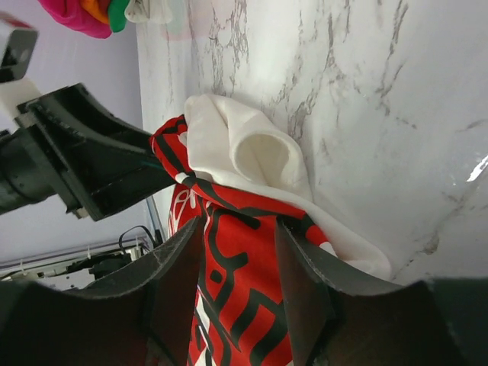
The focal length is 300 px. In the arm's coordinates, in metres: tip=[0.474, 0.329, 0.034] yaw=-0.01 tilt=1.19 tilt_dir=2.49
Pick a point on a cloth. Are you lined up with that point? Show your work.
Cloth: at (69, 13)
Where the gripper would land if lowered straight down: (263, 220)
Gap right in the picture ≈ -0.331 m
Gap up in the picture ≈ 0.162 m
Picture right, in the arm's axes = (cos(yaw), sin(yaw)) = (cos(-0.01), sin(-0.01)) = (1.000, -0.010)
Picture up, in the arm's axes = (-sin(yaw), cos(yaw)) = (0.010, 1.000)
Move = gap right × picture right + gap up × picture up = -0.331 × (1.000, -0.010) + 0.162 × (0.010, 1.000) = (-0.329, 0.165) m
Goal = tip + move = (0.474, 0.329) + (-0.329, 0.165) = (0.145, 0.494) m
Distance to move = √((-0.329)² + 0.165²) = 0.368 m
Lined up (within 0.02 m)? 0.368 ≥ 0.02, so no
